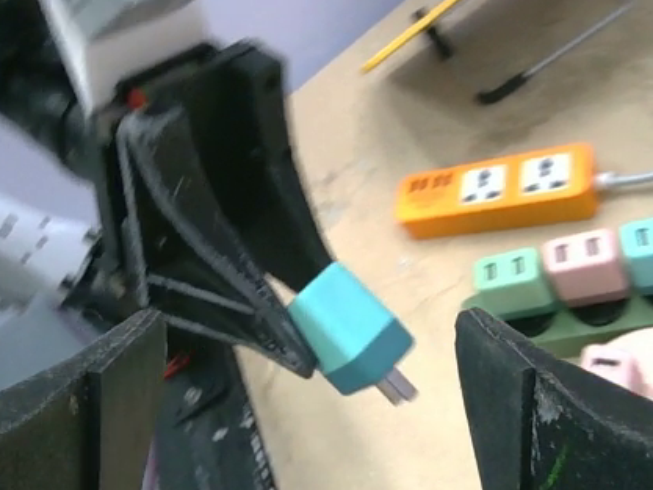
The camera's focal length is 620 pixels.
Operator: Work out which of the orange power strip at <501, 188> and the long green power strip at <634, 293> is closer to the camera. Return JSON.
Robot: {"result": "long green power strip"}
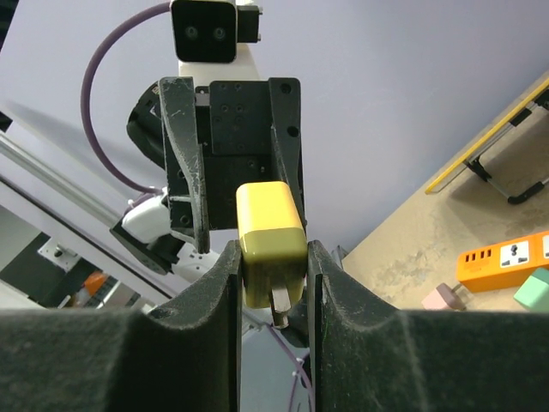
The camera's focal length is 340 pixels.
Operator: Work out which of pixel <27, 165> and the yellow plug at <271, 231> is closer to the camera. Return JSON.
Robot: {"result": "yellow plug at <271, 231>"}
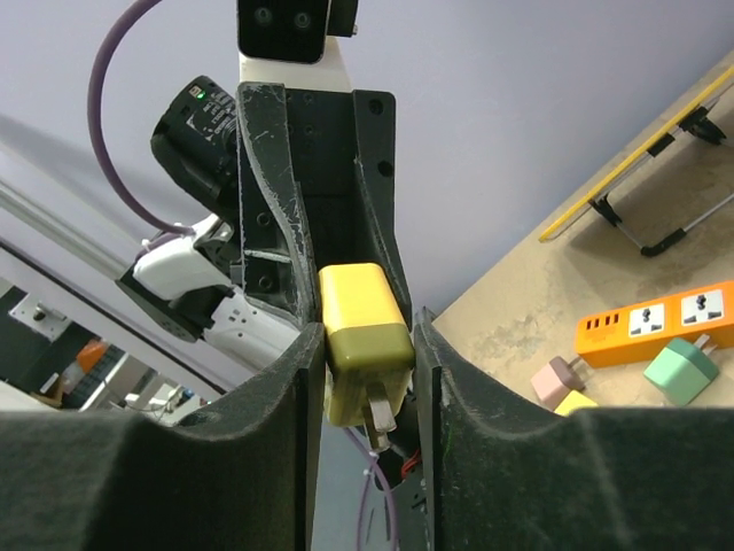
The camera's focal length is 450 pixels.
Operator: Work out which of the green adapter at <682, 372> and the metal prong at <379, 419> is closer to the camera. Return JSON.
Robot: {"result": "metal prong"}
